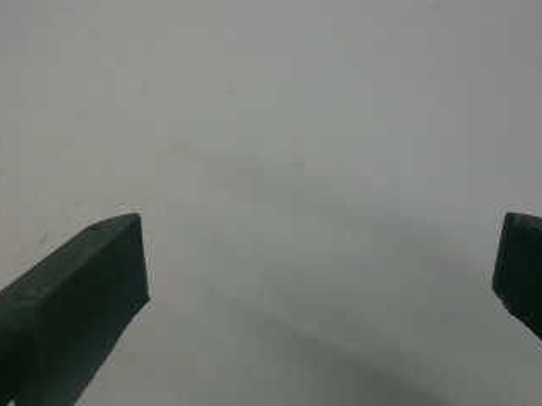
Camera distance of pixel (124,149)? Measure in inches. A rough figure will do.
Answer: Approximately 7 inches.
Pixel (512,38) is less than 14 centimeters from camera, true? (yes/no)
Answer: No.
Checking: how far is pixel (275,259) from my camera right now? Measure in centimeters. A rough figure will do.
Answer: About 15 centimeters from the camera.
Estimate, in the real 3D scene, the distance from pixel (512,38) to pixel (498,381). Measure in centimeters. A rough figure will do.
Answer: It comes to 19 centimeters.
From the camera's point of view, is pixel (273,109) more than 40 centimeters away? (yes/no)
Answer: No.
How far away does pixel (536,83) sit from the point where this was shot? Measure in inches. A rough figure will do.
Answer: The camera is 7 inches from pixel (536,83).
